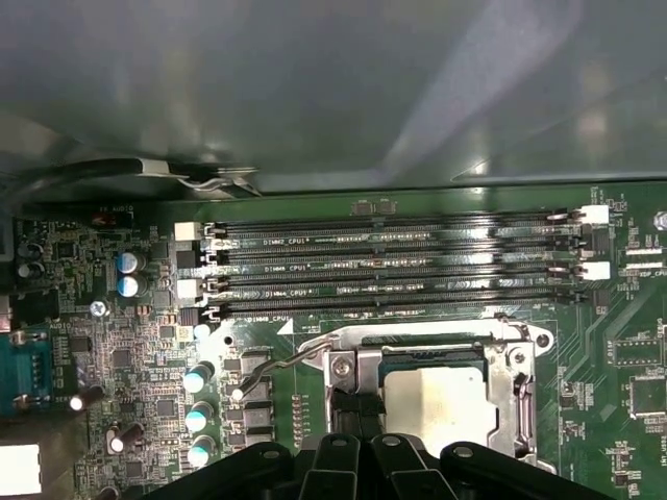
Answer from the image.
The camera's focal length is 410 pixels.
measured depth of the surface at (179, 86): 71 mm
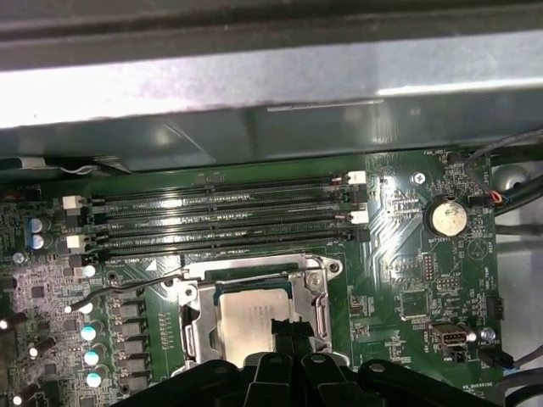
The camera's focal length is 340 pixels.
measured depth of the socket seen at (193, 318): 190 mm
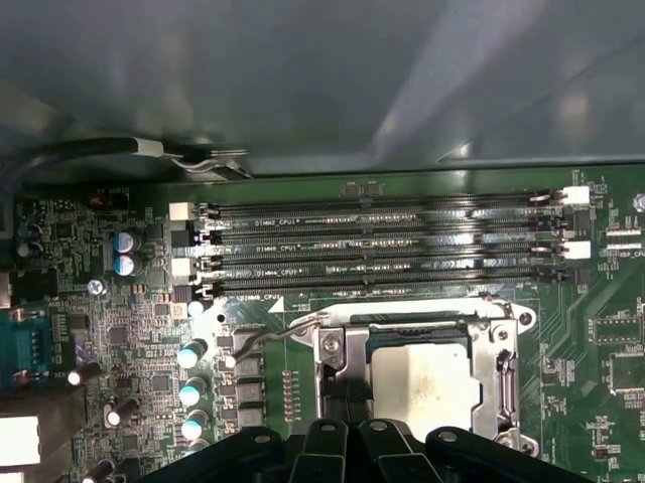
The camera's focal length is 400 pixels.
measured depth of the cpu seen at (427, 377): 160 mm
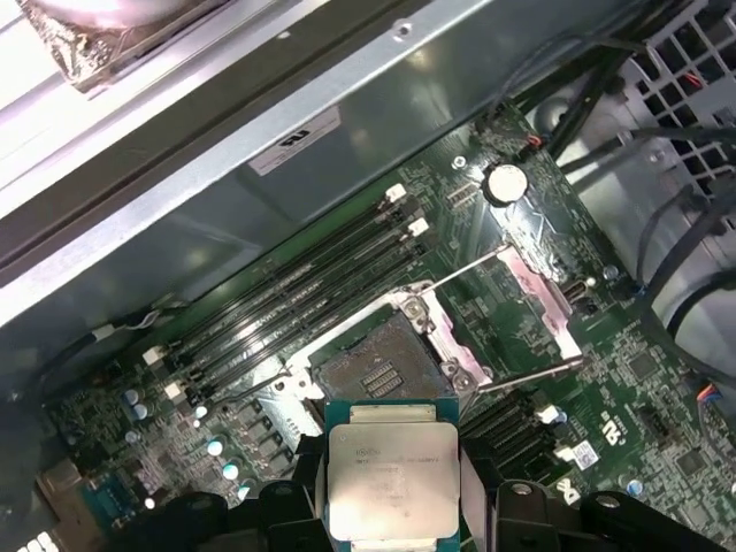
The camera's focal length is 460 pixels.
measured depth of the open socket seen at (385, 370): 243 mm
